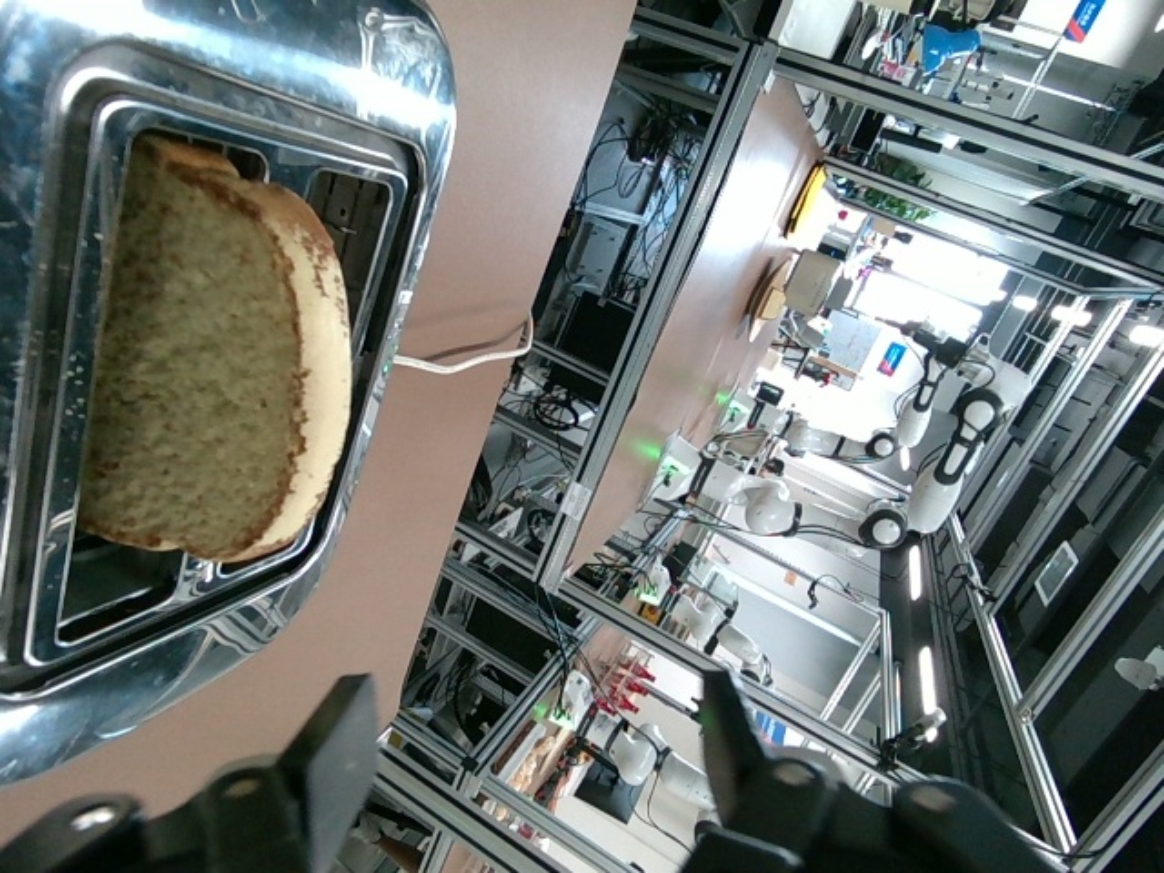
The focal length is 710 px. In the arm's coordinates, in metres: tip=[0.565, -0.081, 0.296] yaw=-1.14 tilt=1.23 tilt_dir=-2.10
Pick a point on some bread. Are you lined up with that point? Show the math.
Bread: pixel (215, 428)
Spot straight below the gripper: (284, 533)
Offset right in the picture: about 0.009 m (as if seen from straight overhead; perspective puts the point's pixel left of the landing spot)
Offset up in the picture: about 0.024 m
Picture right, in the arm's axes = (cos(yaw), sin(yaw)) = (cos(-1.14), sin(-1.14)) = (0.418, -0.909)
Picture up, in the arm's axes = (-sin(yaw), cos(yaw)) = (0.909, 0.418)
Move = offset right * picture right + offset up * picture up = 0.009 * (0.418, -0.909) + 0.024 * (0.909, 0.418) = (0.026, 0.002) m
Target = tip + move = (0.565, -0.081) + (0.026, 0.002) = (0.591, -0.079) m
Distance to move = sqrt(0.026^2 + 0.002^2) = 0.026 m
Lined up (within 0.02 m)? 0.026 >= 0.02, so no
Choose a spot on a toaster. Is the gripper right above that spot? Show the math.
Toaster: pixel (321, 95)
Spot straight below the gripper: (284, 533)
Offset right in the picture: about 0.086 m
Offset up in the picture: about 0.066 m
Picture right, in the arm's axes = (cos(yaw), sin(yaw)) = (cos(-1.14), sin(-1.14)) = (0.418, -0.909)
Picture up, in the arm's axes = (-sin(yaw), cos(yaw)) = (0.909, 0.418)
Move = offset right * picture right + offset up * picture up = 0.086 * (0.418, -0.909) + 0.066 * (0.909, 0.418) = (0.096, -0.051) m
Target = tip + move = (0.565, -0.081) + (0.096, -0.051) = (0.661, -0.132) m
Distance to move = sqrt(0.096^2 + (-0.051)^2) = 0.109 m
Lined up (within 0.02 m)? 0.109 >= 0.02, so no
